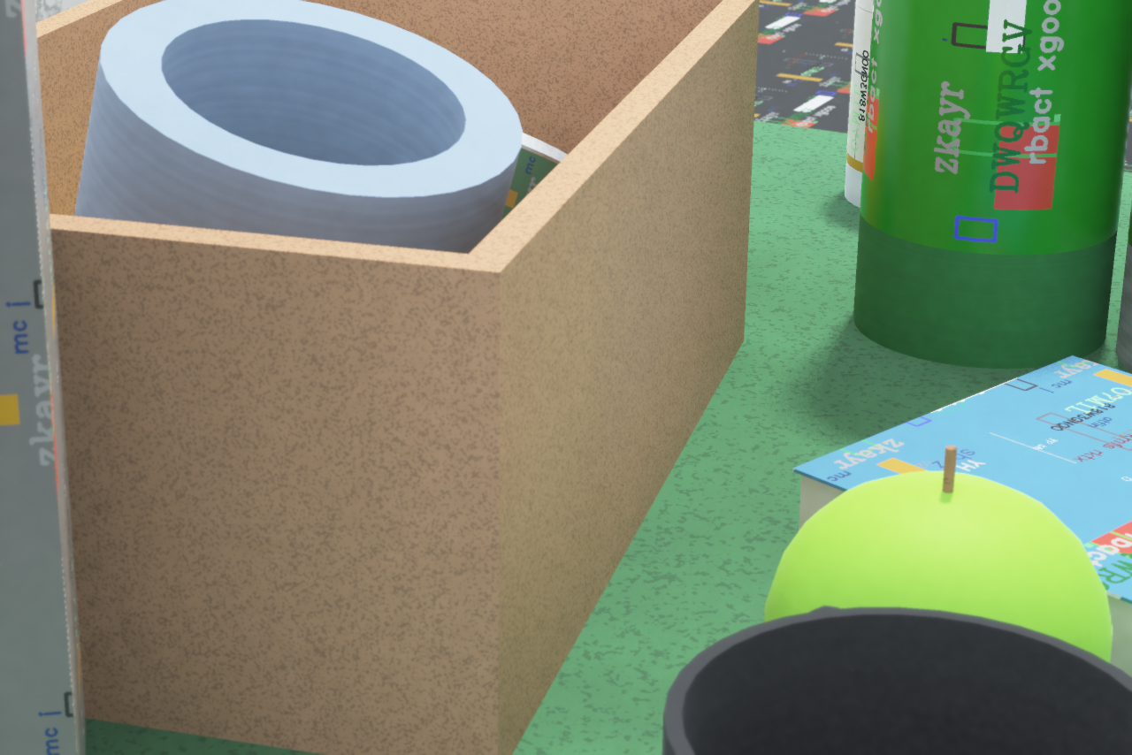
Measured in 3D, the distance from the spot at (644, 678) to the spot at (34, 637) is 17 cm.
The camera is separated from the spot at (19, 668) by 44 cm.
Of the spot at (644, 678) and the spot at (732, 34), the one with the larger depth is the spot at (732, 34).
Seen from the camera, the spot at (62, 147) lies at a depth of 68 cm.
